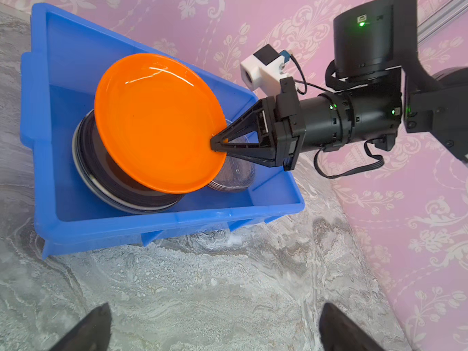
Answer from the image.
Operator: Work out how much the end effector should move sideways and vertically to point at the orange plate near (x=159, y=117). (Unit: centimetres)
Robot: 6.3 to the left and 3.3 up
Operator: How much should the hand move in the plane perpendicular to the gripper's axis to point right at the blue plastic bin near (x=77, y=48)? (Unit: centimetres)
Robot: 16.6 to the left and 10.0 up
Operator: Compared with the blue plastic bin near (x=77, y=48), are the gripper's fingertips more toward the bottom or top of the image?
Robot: bottom
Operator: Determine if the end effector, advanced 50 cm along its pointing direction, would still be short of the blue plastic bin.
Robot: no
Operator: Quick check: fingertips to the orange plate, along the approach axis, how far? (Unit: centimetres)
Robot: 20.5
